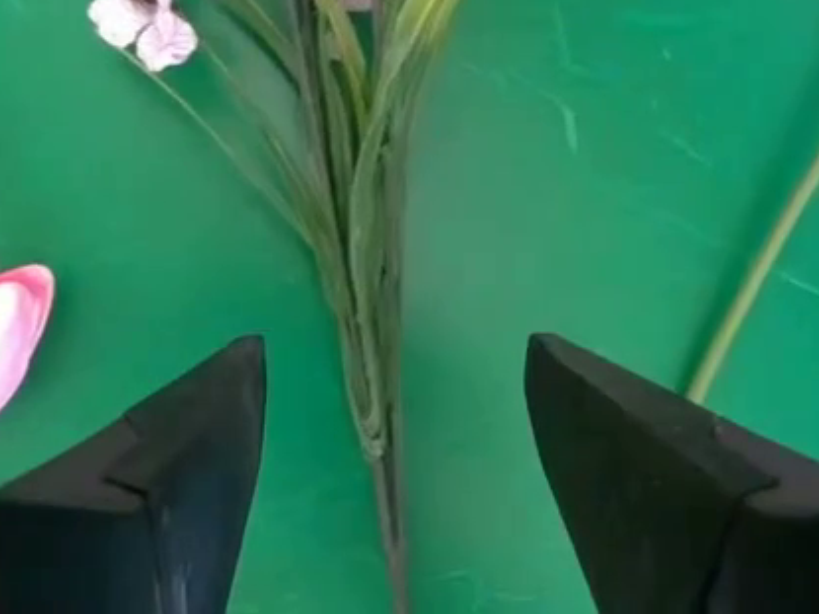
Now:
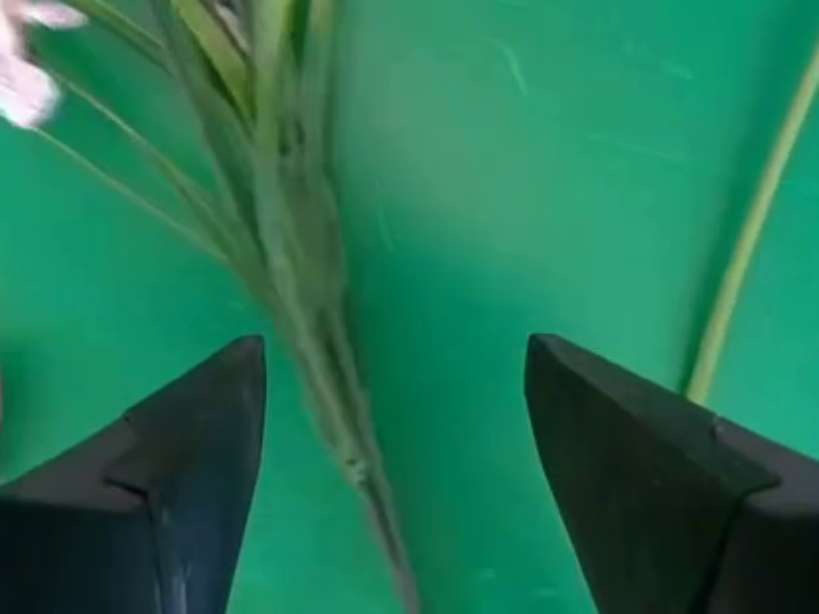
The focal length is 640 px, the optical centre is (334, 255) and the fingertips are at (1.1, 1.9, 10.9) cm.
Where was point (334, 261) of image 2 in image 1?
[389, 251]
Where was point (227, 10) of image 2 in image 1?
[345, 20]
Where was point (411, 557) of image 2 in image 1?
[409, 538]
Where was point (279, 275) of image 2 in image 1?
[354, 244]
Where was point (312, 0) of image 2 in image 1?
[434, 23]
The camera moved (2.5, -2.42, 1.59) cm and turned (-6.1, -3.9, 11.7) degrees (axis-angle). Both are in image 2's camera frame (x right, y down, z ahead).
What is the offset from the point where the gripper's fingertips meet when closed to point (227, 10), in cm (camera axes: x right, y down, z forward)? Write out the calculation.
Match in image 1: (345, 20)
Lens distortion: small
Corrected for the turn = (345, 20) rotated by (6.1, 3.9, -11.7) degrees = (333, -62)
Parallax in x = 333 - 227 = 106 px
Pixels from centre = 333 - 334 = -1 px
Depth = (focal length * move right - pixels from centre * move ahead) / parallax = (640 * 2.5 - (-1) * 1.59) / 106 = (1600 - (-1.59)) / 106 = 1601.59 / 106 = 15.1 cm
Right of the camera = (x - centre x) * depth / focal length = (227 - 334) * 15.1 / 640 = -2.5 cm
Down from the camera = (y - centre y) * depth / focal length = (10 - 255) * 15.1 / 640 = -5.8 cm
Offset = (right, down, depth) - fingertips = (-2.5, -5.8, 15.1) - (1.1, 1.9, 10.9) = (-3.6, -7.7, 4.2) cm
Would the fingertips close on that exact spot? no
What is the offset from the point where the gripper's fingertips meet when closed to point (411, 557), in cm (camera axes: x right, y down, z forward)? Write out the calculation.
Match in image 1: (409, 538)
Lens distortion: small
Corrected for the turn = (409, 538) rotated by (6.1, 3.9, -11.7) degrees = (497, 439)
Parallax in y = 439 - 557 = -118 px
Pixels from centre = 439 - 255 = 184 px
Depth = (focal length * move down - pixels from centre * move ahead) / parallax = (640 * (-2.42) - 184 * 1.59) / (-118) = (-1548.8 - 292.56) / (-118) = -1841.36 / (-118) = 15.6 cm
Right of the camera = (x - centre x) * depth / focal length = (411 - 334) * 15.6 / 640 = 1.9 cm
Down from the camera = (y - centre y) * depth / focal length = (557 - 255) * 15.6 / 640 = 7.4 cm
Offset = (right, down, depth) - fingertips = (1.9, 7.4, 15.6) - (1.1, 1.9, 10.9) = (0.8, 5.5, 4.7) cm
Would the fingertips close on that exact spot? no
